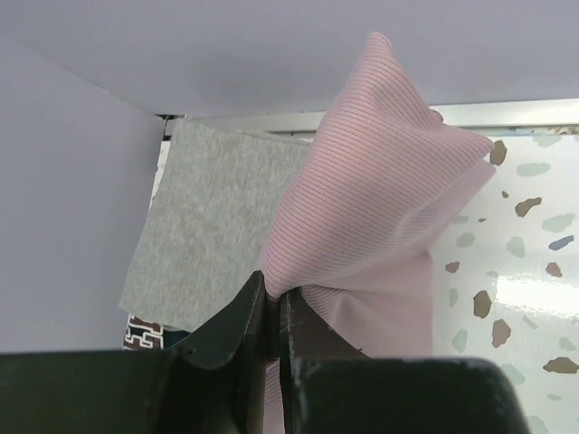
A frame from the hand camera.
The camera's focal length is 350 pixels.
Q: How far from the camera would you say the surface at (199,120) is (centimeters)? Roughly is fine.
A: approx. 45 centimeters
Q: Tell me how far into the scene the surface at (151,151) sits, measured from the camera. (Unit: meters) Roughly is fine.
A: approx. 0.49 meters
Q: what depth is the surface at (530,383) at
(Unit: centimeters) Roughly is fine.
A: approx. 24 centimeters
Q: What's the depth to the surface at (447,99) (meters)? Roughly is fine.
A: approx. 0.30 meters
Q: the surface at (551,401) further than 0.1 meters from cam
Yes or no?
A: yes
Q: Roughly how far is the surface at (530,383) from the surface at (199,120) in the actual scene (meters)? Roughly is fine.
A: approx. 0.43 meters
